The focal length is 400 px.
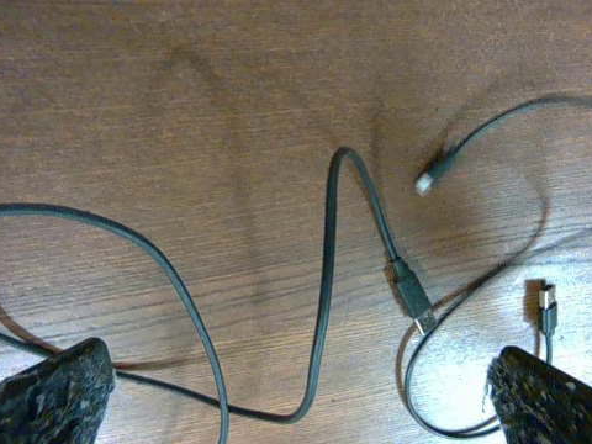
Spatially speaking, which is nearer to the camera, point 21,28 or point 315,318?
point 21,28

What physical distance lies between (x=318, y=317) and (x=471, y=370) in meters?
0.116

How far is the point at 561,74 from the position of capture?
0.222 metres

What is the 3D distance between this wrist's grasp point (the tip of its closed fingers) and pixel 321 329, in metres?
0.146

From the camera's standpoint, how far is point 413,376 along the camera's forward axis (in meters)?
0.256

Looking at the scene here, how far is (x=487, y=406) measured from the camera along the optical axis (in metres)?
0.271

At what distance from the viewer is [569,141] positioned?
232 millimetres

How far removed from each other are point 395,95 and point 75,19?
15.6cm

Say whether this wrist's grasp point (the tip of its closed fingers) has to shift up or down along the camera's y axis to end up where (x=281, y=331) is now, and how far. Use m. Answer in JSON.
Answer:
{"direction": "down", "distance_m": 0.030}

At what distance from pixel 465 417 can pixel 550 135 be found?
0.194m

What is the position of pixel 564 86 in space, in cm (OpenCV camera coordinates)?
(15.5, -7.8, 22.3)

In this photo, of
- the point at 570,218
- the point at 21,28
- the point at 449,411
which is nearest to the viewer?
the point at 21,28

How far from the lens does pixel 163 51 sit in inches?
7.51

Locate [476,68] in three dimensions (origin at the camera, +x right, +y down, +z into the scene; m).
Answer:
(0.099, -0.084, 0.214)

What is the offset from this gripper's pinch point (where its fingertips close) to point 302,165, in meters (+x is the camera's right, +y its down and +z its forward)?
(0.001, -0.064, 0.118)

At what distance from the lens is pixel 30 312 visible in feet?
0.692

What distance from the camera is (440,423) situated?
0.882 ft

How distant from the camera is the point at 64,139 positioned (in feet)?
0.636

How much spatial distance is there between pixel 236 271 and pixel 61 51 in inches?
5.27

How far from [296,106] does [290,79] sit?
0.014 meters

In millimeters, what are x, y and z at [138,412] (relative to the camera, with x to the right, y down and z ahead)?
(-91, 110, 234)

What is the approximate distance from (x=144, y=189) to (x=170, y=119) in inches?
1.48

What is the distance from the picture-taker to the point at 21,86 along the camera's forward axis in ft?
0.610

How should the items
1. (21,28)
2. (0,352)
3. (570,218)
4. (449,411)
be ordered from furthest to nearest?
1. (449,411)
2. (570,218)
3. (0,352)
4. (21,28)

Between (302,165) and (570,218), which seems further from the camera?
(570,218)

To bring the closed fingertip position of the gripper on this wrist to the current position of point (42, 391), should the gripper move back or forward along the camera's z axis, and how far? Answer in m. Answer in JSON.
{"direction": "back", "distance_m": 0.024}

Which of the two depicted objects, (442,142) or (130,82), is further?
(442,142)
